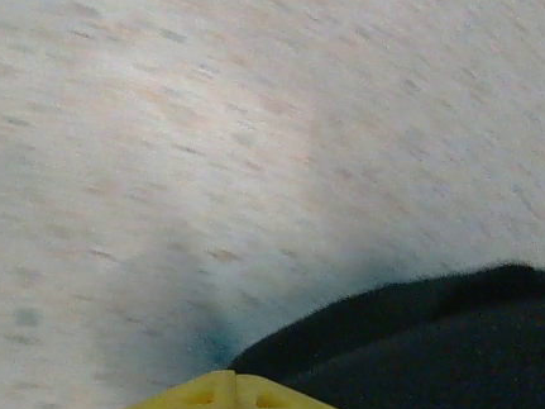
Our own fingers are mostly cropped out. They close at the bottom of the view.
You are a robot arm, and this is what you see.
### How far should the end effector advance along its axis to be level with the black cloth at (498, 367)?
roughly 2.2 cm

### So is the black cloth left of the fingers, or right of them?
right

